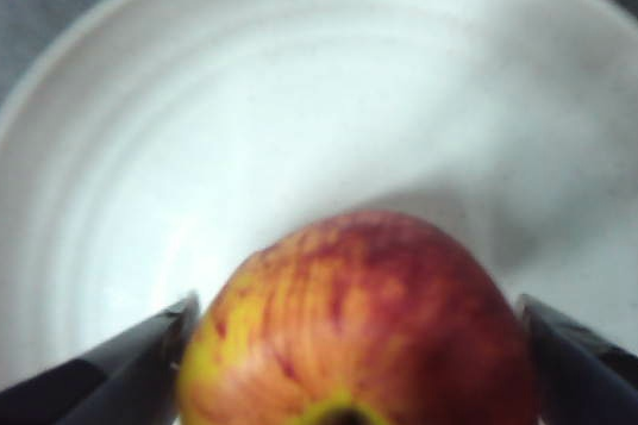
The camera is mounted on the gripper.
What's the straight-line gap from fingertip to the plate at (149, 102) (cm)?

I estimate 7.5 cm.

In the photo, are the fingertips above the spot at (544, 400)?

Yes.

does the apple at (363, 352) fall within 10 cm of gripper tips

yes

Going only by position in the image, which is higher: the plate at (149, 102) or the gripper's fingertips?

In the image, the plate at (149, 102) appears higher than the gripper's fingertips.

